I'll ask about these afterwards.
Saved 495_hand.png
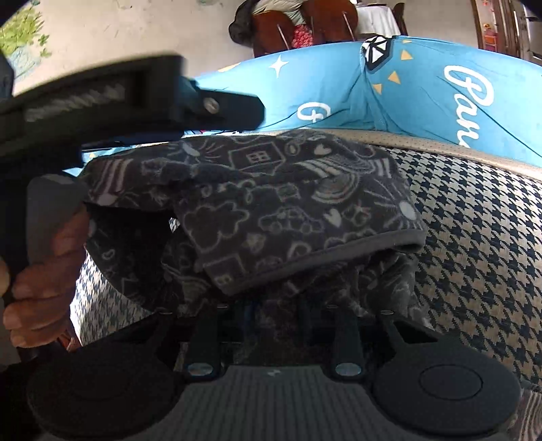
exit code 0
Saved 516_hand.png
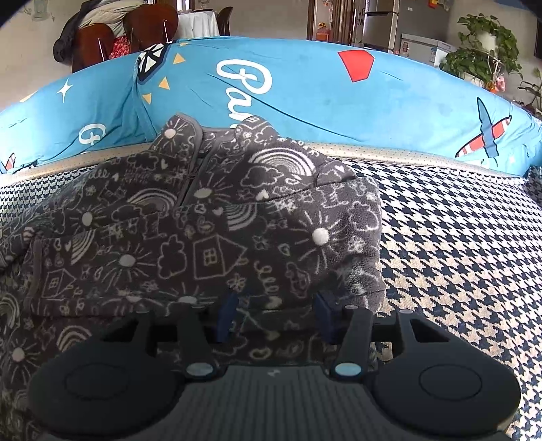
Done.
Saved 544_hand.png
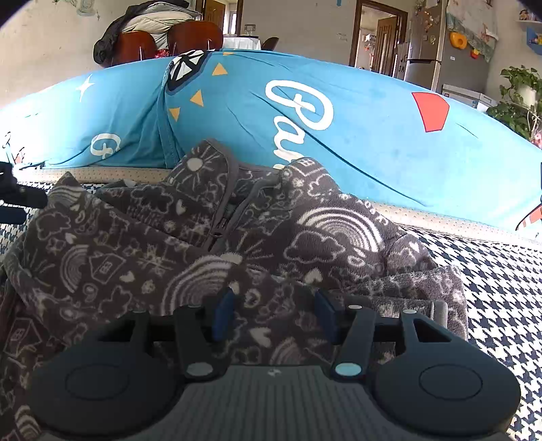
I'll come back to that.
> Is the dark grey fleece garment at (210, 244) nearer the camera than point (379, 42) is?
yes
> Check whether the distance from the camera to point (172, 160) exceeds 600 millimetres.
no
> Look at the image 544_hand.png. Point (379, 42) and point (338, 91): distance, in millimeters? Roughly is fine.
4778
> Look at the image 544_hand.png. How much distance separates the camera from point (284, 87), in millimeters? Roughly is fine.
263
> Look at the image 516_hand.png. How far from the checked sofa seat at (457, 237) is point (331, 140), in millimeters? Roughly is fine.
238
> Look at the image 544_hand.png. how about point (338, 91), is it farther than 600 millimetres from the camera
no
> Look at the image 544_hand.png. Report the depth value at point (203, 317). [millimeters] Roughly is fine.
87
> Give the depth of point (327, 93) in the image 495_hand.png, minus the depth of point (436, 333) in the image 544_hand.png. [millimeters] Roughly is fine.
336
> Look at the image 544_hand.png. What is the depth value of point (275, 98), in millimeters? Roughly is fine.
268
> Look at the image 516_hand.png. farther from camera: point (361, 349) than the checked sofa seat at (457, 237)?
no
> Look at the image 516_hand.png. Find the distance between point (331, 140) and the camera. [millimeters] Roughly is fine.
372
